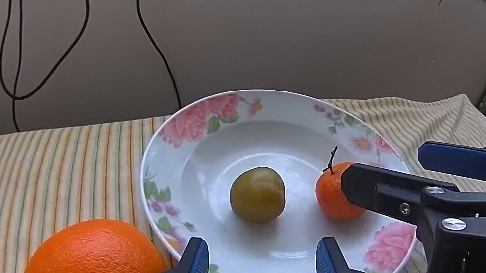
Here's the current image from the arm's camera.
The greenish-brown plum is roughly 3.3 cm across.
Checking the white floral plate against the greenish-brown plum, the one with less depth is the greenish-brown plum.
